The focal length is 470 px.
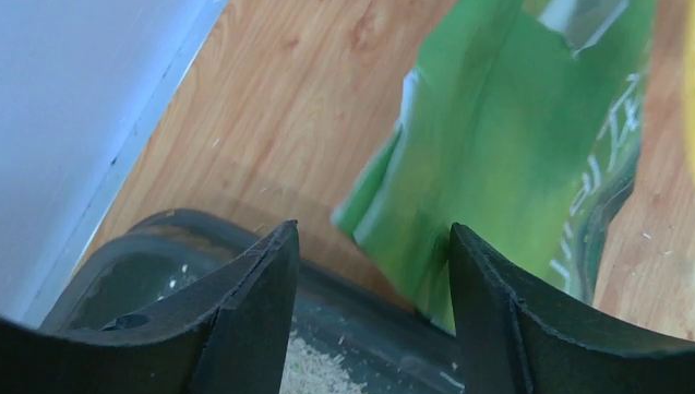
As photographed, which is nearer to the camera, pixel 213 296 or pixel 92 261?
pixel 213 296

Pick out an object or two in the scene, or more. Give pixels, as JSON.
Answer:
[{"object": "bag", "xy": [517, 129]}]

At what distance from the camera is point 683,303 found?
1.133 ft

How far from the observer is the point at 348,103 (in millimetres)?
438

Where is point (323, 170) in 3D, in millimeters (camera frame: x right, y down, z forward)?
(-21, -24, 429)

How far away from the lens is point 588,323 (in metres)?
0.07

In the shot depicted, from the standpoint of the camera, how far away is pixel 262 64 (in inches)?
18.30

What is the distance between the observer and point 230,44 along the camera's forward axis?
478 mm

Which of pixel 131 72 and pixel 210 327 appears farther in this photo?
pixel 131 72

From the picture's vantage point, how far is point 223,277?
100 millimetres

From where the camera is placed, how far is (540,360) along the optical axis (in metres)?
0.07

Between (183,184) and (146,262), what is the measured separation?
145 mm

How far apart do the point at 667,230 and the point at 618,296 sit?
0.217 ft

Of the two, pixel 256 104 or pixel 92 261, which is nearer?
pixel 92 261

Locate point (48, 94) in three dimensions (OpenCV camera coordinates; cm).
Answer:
(-24.9, -8.6, 40.2)

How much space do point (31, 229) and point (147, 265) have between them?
197 mm

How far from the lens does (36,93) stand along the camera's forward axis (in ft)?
1.29

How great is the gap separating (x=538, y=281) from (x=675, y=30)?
415 mm
